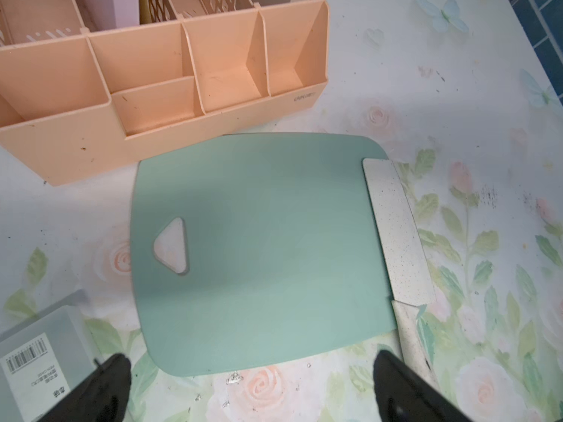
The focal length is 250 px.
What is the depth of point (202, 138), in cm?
29.4
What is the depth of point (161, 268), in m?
0.257
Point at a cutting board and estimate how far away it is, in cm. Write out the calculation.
Location: (280, 293)
Opposite edges: (131, 260), (380, 245)
Span in the image = sqrt((380 - 131)**2 + (260 - 245)**2) = 249 px
Real span ~ 28.9 cm
Depth = focal length * real span / span in the image = 250 * 28.9 / 249 = 29.0 cm
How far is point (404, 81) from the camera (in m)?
0.409
